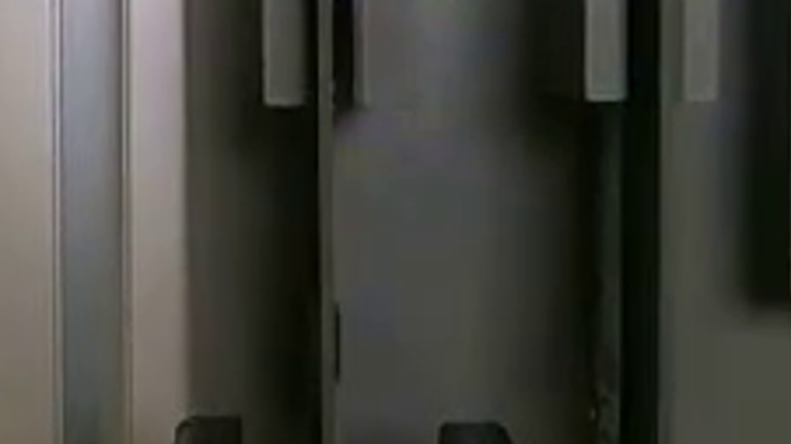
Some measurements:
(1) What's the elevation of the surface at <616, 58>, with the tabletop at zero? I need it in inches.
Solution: 1.2 inches
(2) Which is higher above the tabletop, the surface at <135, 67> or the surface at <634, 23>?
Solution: the surface at <634, 23>
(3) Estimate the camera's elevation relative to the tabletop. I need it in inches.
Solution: 7.4 inches
